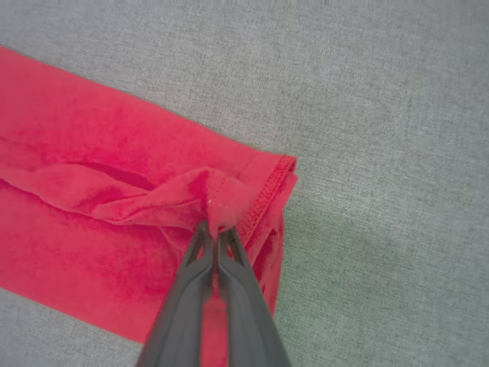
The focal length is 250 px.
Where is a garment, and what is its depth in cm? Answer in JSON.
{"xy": [57, 184], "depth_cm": 14.9}
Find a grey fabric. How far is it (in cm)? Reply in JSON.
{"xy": [386, 89], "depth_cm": 14.8}
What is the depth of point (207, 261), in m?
0.08
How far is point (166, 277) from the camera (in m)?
0.14
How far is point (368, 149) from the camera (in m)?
0.14
